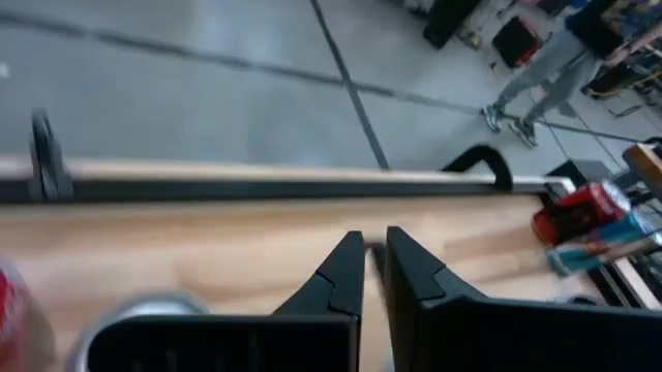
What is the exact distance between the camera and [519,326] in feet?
0.12

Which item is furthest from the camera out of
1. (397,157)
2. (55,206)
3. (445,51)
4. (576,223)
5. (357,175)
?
(445,51)

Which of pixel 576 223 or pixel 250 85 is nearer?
pixel 576 223

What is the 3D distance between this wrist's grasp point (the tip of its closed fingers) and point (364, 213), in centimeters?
30.1

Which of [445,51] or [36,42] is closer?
[36,42]

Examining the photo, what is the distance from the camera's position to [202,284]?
27.7 centimetres

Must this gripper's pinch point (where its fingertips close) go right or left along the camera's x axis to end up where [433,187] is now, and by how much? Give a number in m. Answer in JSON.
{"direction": "right", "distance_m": 0.137}

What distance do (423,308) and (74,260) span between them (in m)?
0.28

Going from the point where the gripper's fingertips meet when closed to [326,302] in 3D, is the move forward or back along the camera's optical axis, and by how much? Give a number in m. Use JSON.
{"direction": "back", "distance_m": 0.048}

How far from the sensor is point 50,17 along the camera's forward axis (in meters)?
1.37

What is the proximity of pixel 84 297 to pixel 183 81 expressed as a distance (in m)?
1.50

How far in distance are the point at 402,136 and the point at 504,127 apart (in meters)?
1.35

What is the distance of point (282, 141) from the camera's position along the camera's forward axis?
5.295 feet

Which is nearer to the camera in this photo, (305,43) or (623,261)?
(623,261)

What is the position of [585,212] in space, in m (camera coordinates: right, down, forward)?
(0.385, 0.036, 0.505)

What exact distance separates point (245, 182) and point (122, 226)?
113 mm

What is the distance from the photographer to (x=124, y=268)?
10.14 inches

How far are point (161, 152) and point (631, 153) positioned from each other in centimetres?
183.0

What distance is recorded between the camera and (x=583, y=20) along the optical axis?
2.16 meters

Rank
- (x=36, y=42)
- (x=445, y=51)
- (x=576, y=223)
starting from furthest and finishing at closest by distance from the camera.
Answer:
(x=445, y=51)
(x=36, y=42)
(x=576, y=223)

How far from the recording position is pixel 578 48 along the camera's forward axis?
2.24 meters

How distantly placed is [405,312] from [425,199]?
42.4 cm

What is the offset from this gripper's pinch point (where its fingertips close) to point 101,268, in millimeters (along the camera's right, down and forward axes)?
(-184, 41, 141)

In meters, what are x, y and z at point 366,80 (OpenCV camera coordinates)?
(0.232, -0.750, 2.309)

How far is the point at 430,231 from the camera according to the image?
448mm

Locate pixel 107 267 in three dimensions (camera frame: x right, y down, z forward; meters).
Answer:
(-0.172, 0.060, 0.253)

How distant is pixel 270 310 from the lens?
292mm
